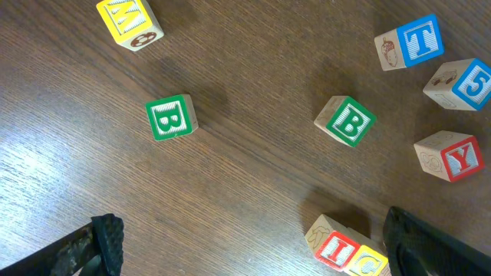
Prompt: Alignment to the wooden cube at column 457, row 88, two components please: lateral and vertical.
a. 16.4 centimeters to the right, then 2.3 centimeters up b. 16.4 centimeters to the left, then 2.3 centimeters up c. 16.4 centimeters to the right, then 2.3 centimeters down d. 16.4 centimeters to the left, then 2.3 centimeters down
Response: a. 16.4 centimeters to the right, then 2.3 centimeters up

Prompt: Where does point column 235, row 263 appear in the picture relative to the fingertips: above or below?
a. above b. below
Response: b. below

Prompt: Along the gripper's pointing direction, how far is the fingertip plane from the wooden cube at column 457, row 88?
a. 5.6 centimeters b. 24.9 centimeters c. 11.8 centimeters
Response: c. 11.8 centimeters

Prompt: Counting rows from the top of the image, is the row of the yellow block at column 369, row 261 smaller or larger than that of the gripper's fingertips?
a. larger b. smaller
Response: a. larger

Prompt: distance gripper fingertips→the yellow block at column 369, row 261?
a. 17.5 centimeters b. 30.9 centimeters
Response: a. 17.5 centimeters

